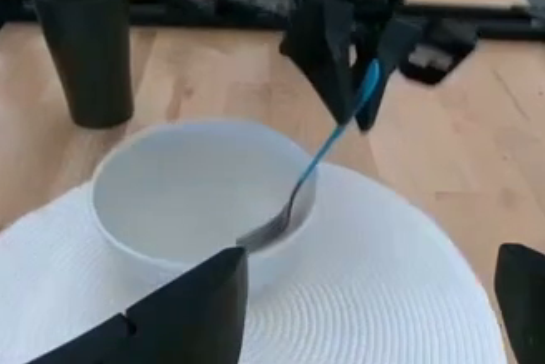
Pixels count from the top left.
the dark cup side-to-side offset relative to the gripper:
Left 21.2cm.
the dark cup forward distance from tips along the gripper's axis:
37.4cm.
